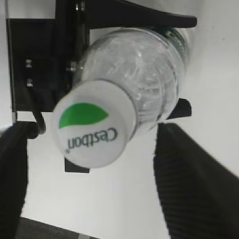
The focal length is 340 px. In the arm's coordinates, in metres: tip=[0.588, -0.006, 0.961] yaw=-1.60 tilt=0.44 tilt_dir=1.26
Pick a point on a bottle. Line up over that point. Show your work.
Bottle: at (139, 69)
Where the gripper would land: (94, 146)
Gap right in the image ≈ 0.003 m
Gap up in the image ≈ 0.015 m
Image right, in the arm's axes = (cos(yaw), sin(yaw)) = (cos(-1.60), sin(-1.60)) = (-0.029, -1.000)
Image up, in the arm's axes = (-sin(yaw), cos(yaw)) = (1.000, -0.029)
Move = gap right · image right + gap up · image up = 0.003 · (-0.029, -1.000) + 0.015 · (1.000, -0.029) = (0.015, -0.003) m
Goal = tip + move = (0.588, -0.006) + (0.015, -0.003) = (0.603, -0.009) m
Distance to move = √(0.015² + (-0.003)²) = 0.015 m
Lined up before moving (within 0.02 m)? 0.015 < 0.02, so yes
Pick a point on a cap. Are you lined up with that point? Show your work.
Cap: at (95, 123)
Where the gripper would land: (94, 146)
Gap right in the image ≈ 0.001 m
Gap up in the image ≈ 0.009 m
Image right, in the arm's axes = (cos(yaw), sin(yaw)) = (cos(-1.60), sin(-1.60)) = (-0.029, -1.000)
Image up, in the arm's axes = (-sin(yaw), cos(yaw)) = (1.000, -0.029)
Move = gap right · image right + gap up · image up = 0.001 · (-0.029, -1.000) + 0.009 · (1.000, -0.029) = (0.009, -0.001) m
Goal = tip + move = (0.588, -0.006) + (0.009, -0.001) = (0.597, -0.007) m
Distance to move = √(0.009² + (-0.001)²) = 0.009 m
Lined up (within 0.02 m)? 0.009 < 0.02, so yes
